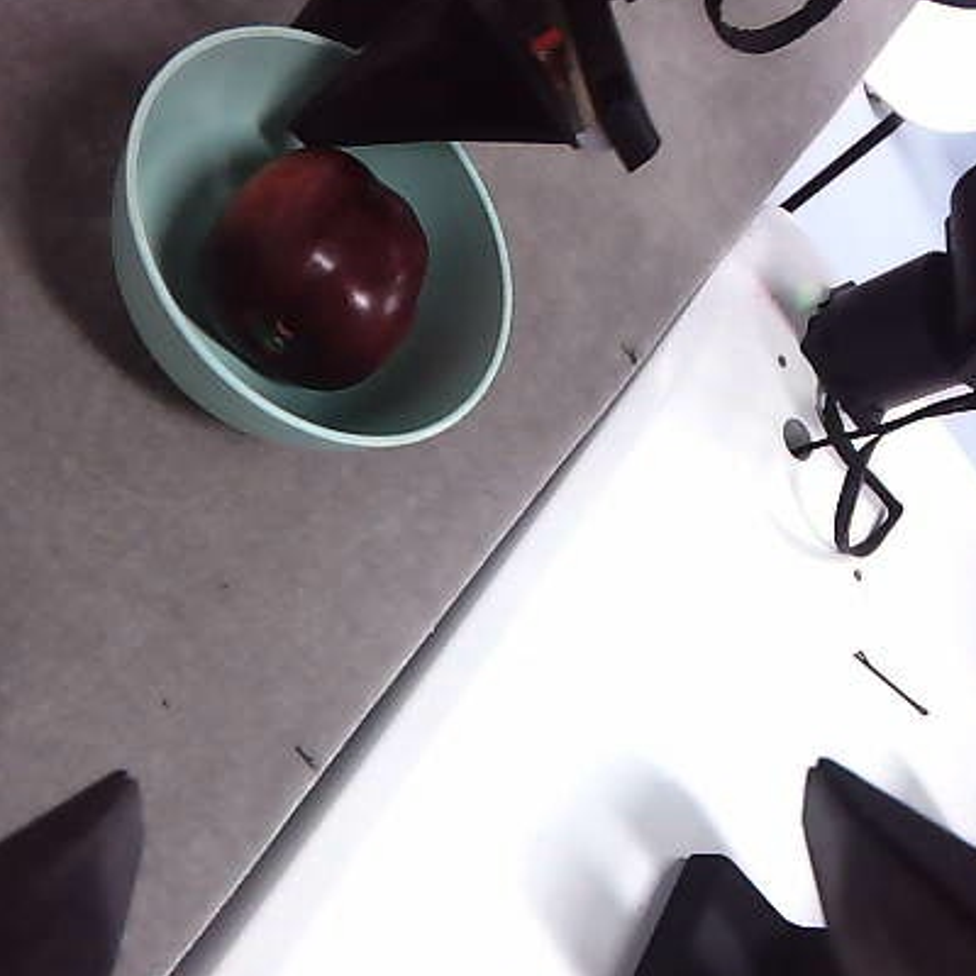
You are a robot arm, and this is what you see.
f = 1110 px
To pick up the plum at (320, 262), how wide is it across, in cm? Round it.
~6cm
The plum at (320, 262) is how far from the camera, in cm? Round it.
~30cm
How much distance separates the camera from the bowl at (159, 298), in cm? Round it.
~27cm
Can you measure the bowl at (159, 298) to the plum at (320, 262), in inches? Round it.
~2in
